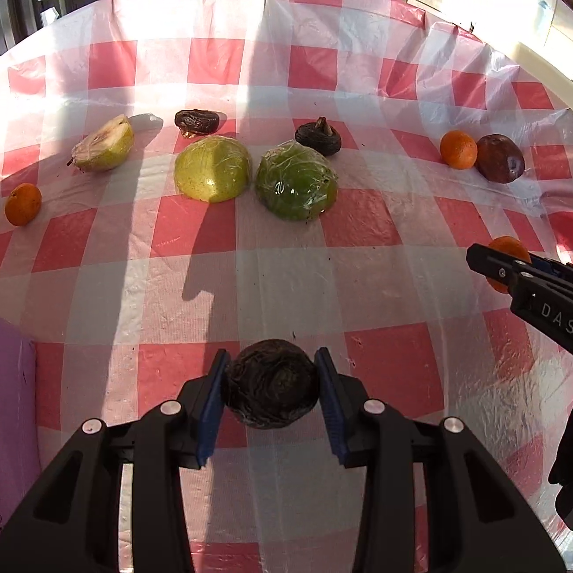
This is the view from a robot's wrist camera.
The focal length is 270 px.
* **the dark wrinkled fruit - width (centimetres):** 3.6
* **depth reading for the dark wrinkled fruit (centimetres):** 9.4
